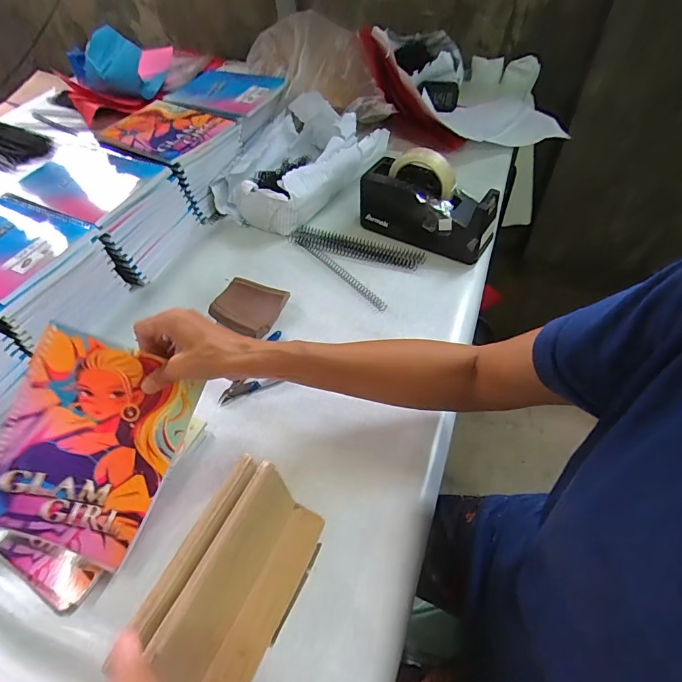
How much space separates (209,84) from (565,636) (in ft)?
3.326

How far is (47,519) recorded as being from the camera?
1.226ft

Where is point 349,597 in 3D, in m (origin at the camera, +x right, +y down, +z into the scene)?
(0.007, 0.228, 0.357)

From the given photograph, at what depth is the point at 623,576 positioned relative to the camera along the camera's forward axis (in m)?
0.221

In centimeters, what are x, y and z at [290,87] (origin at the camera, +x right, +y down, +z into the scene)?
(-9.6, -47.8, 77.0)

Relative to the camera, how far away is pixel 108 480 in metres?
0.386

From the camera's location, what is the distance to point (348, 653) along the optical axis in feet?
1.088

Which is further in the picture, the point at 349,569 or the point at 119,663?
the point at 349,569

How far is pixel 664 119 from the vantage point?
1027mm

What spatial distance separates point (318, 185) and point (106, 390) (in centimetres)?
45.6

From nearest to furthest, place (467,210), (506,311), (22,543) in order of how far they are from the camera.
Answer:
(22,543), (467,210), (506,311)

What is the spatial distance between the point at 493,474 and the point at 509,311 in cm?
60.3

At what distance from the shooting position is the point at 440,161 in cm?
58.2

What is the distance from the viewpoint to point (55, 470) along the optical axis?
1.227 ft

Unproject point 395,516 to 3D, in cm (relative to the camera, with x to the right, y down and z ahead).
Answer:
(5.4, 17.2, 39.6)

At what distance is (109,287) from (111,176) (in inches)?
23.11

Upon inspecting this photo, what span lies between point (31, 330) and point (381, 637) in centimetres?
52.7

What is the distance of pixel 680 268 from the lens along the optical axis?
239 millimetres

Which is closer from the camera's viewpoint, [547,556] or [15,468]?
[547,556]

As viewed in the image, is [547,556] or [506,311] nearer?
[547,556]

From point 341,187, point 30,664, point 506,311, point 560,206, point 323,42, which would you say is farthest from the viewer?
point 506,311

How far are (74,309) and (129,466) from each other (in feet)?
0.920

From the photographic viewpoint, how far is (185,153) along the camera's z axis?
2.085ft
